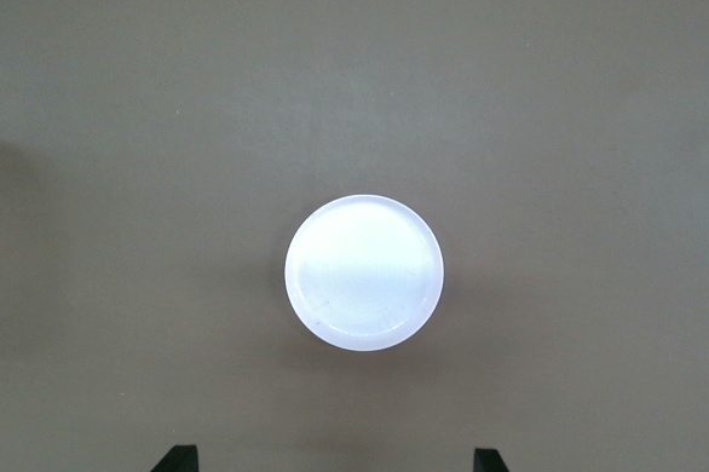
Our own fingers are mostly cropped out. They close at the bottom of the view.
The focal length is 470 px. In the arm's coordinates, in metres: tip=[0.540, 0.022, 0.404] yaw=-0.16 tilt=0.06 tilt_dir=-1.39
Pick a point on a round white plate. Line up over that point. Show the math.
Round white plate: pixel (363, 265)
Going straight down, the gripper lands at: (351, 279)
Offset right in the picture ≈ 0.014 m
Offset up in the picture ≈ 0.018 m
Picture right, in the arm's axes = (cos(yaw), sin(yaw)) = (cos(-0.16), sin(-0.16)) = (0.987, -0.159)
Picture up, in the arm's axes = (-sin(yaw), cos(yaw)) = (0.159, 0.987)
Move = offset right · picture right + offset up · picture up = 0.014 · (0.987, -0.159) + 0.018 · (0.159, 0.987) = (0.017, 0.016) m
New position = tip + move = (0.540, 0.022) + (0.017, 0.016) = (0.557, 0.038) m
Distance to move = √(0.017² + 0.016²) = 0.023 m
Lined up before the move (within 0.02 m)? 0.023 ≥ 0.02, so no
